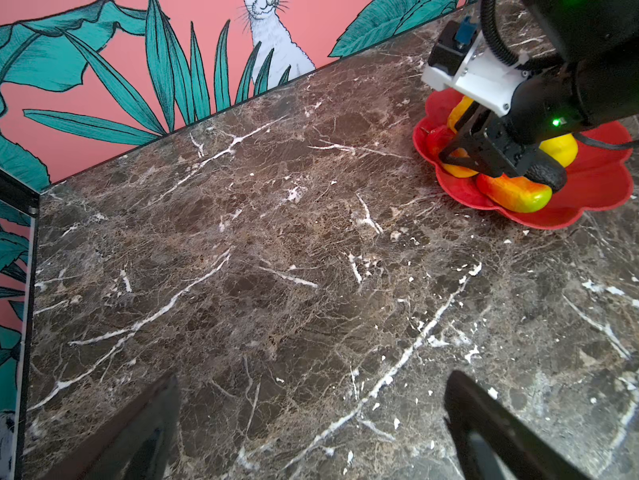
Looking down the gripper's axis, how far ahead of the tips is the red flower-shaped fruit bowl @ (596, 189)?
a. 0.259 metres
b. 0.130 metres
a. 0.259 metres
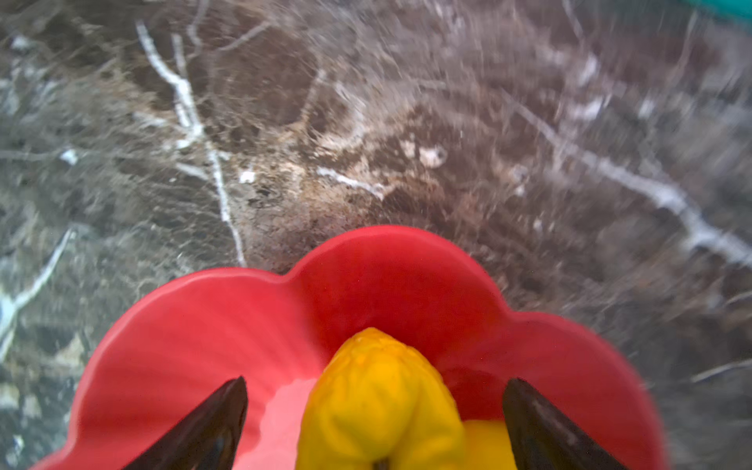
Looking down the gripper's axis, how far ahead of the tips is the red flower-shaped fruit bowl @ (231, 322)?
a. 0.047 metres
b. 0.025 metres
b. 0.025 metres
